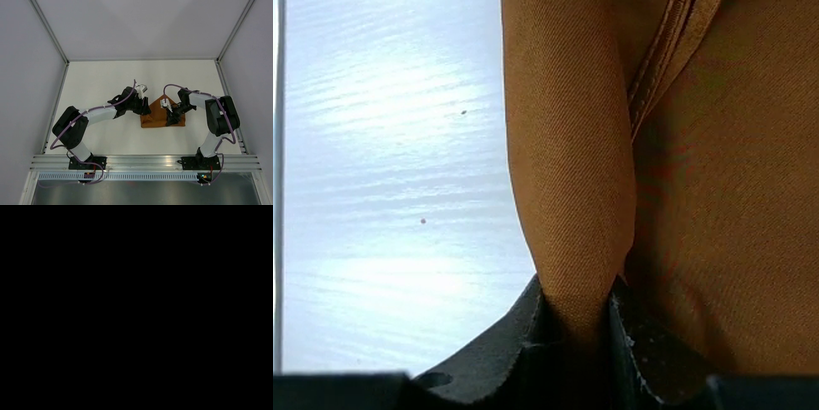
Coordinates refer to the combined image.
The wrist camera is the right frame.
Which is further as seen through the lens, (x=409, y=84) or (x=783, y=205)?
(x=409, y=84)

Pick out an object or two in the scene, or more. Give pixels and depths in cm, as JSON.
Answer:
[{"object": "napkin", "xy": [567, 165], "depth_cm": 12.2}]

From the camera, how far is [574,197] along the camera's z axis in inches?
4.78

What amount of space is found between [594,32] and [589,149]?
3.1 centimetres

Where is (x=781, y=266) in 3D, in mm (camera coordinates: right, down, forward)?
(63, 16, 125)

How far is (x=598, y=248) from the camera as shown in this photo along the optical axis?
0.397 feet

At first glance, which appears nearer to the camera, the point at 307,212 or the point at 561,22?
the point at 561,22

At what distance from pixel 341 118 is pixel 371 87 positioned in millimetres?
22

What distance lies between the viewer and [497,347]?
0.095 m

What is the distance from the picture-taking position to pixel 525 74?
0.129 metres

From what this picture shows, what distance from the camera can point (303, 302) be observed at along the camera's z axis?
23.5cm

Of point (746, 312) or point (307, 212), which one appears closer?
point (746, 312)

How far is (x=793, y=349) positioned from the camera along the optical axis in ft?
0.402

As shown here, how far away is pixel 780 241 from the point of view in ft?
0.412

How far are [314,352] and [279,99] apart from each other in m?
0.122

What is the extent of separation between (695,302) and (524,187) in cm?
5.8

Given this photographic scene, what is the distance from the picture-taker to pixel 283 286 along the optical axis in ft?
0.799

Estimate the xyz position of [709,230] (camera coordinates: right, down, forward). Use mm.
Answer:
(46, 7, 135)
